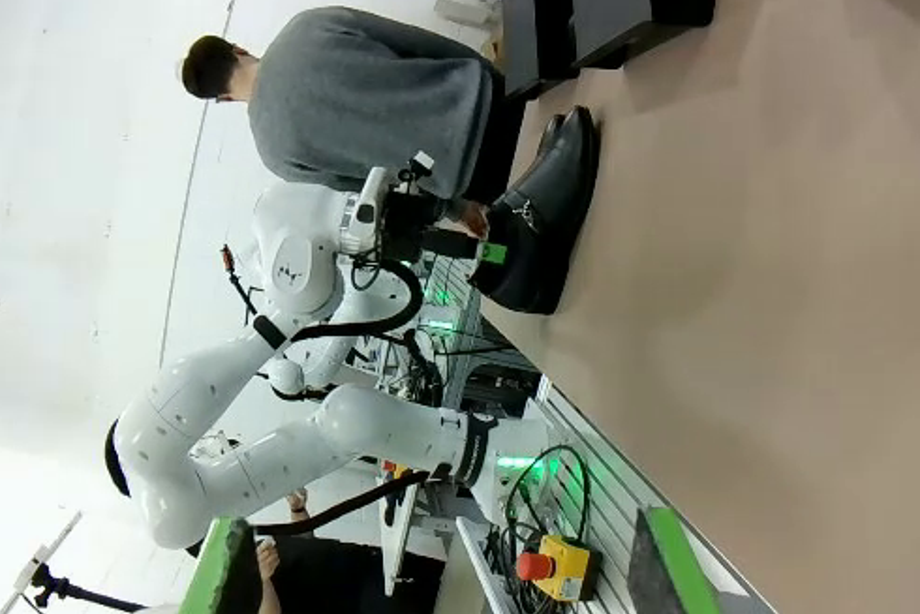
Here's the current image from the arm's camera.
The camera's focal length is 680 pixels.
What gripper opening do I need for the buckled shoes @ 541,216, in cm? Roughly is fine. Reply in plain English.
The real-world width of the buckled shoes @ 541,216 is close to 11 cm.

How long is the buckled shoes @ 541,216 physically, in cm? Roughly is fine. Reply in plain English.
Lengthwise, the buckled shoes @ 541,216 comes in at around 27 cm.

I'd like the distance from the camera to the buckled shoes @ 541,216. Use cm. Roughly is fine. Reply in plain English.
The z-distance from the camera to the buckled shoes @ 541,216 is 81 cm.

